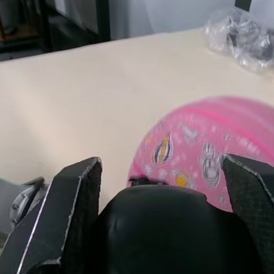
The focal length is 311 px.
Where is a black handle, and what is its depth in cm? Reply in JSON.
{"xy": [171, 253], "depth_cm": 6.6}
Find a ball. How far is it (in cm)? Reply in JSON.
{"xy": [251, 141], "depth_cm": 20.9}
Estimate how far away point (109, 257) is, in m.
0.066
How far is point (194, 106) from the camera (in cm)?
25.2
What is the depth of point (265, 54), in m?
0.684
